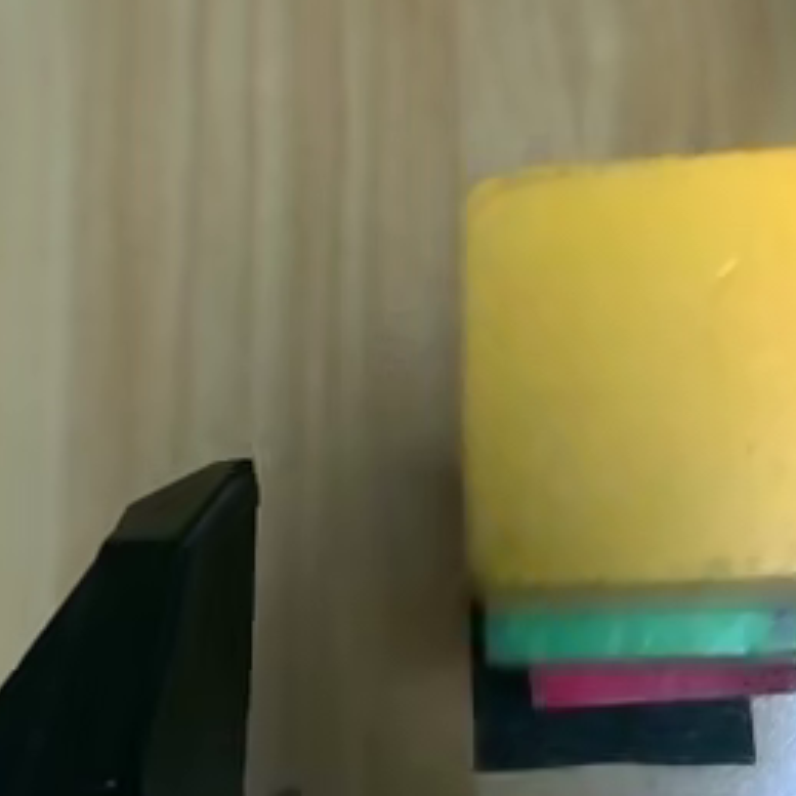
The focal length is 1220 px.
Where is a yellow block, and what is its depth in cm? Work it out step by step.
Position in the image: (683, 416)
Endpoints: (666, 161), (694, 581)
Apparent size = sqrt((694 - 666)^2 + (581 - 161)^2) = 421 px
True size: about 4.8 cm
Distance from the camera = focal length * true size / apparent size = 1220 * 4.8 / 421 = 13.9 cm
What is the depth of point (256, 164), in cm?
24.7
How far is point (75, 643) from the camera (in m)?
0.089
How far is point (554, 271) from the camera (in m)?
0.141
